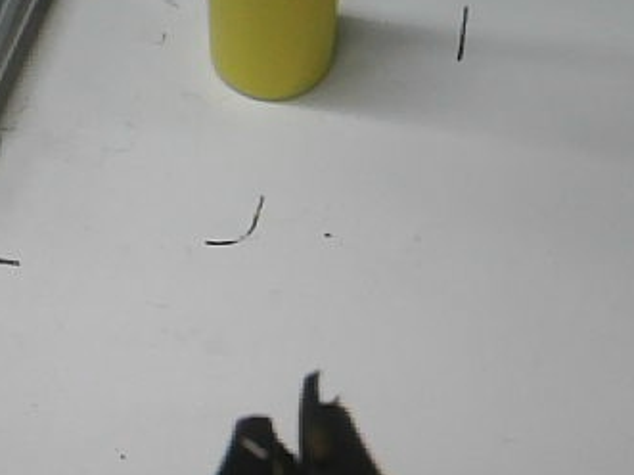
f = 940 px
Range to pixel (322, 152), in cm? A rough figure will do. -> 46 centimetres
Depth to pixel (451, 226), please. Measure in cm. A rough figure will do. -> 44 centimetres
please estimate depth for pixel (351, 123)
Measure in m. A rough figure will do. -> 0.47 metres
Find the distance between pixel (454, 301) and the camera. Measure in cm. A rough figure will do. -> 42 centimetres
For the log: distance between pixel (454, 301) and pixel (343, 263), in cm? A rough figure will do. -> 5 centimetres
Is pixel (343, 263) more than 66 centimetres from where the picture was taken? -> no
